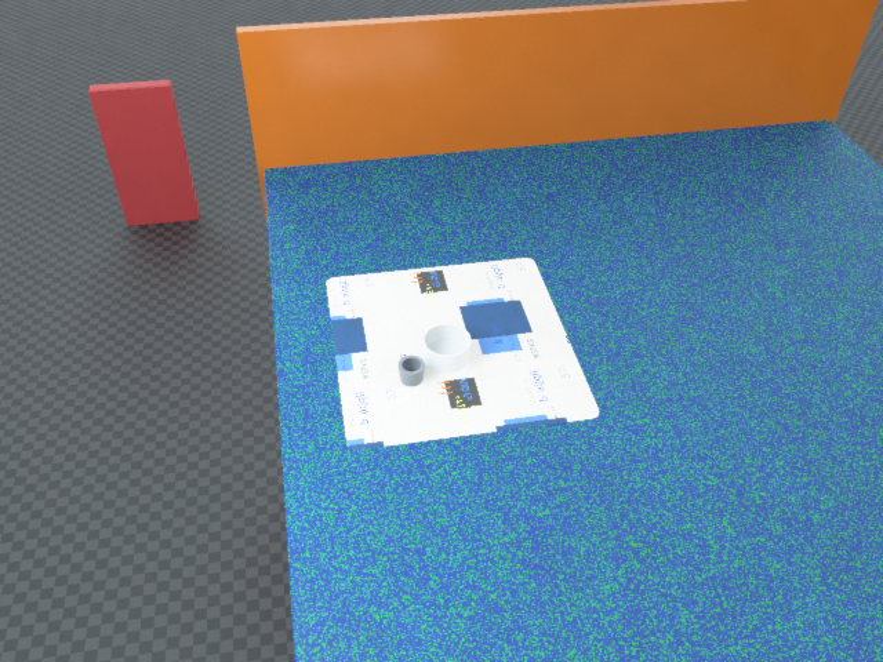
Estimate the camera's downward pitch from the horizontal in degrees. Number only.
42
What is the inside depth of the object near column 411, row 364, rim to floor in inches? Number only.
0.8
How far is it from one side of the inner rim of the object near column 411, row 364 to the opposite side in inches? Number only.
1.0
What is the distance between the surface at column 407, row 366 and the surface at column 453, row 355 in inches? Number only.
2.4
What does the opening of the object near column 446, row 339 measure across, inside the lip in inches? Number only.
2.3
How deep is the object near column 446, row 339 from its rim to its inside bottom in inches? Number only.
1.0
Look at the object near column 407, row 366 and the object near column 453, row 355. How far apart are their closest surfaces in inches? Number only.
0.5
